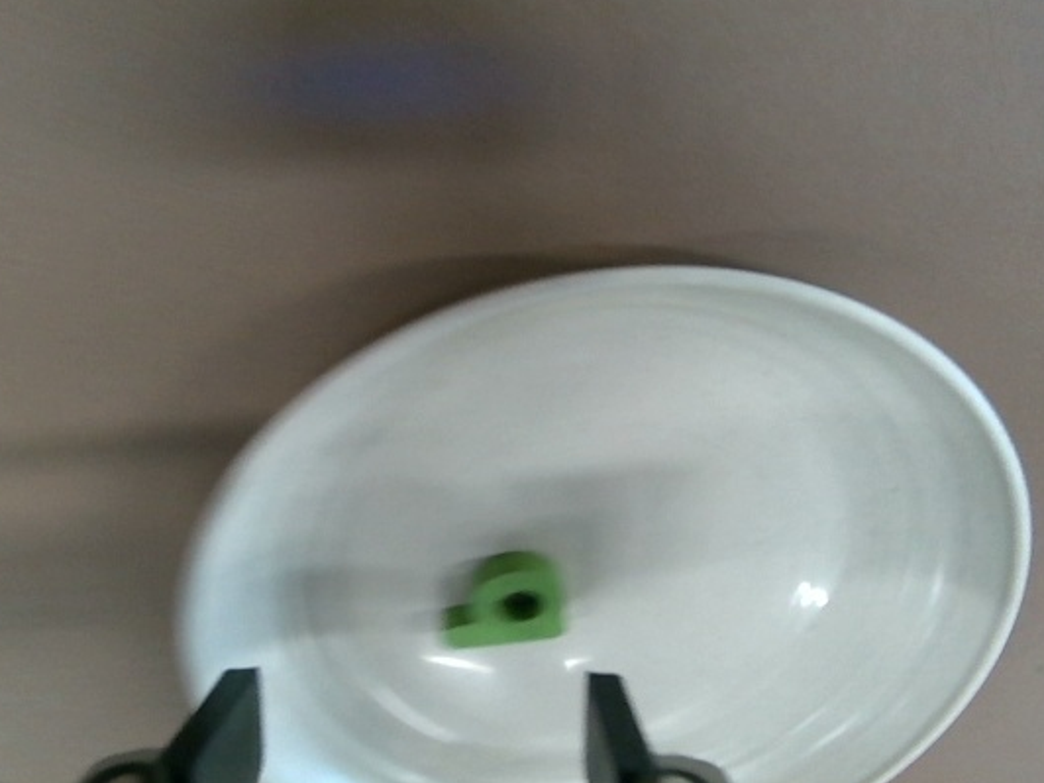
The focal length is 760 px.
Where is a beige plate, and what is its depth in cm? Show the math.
Location: (787, 444)
Edge pixels: (188, 692), (1012, 445)
Apparent size = √((1012 - 188)² + (692 - 445)²) = 860 px
Real size ≈ 18.9 cm
Depth = focal length × real size / apparent size = 760 × 18.9 / 860 = 16.7 cm
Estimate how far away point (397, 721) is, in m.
0.218
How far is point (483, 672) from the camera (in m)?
0.211
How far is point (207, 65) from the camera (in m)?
0.136
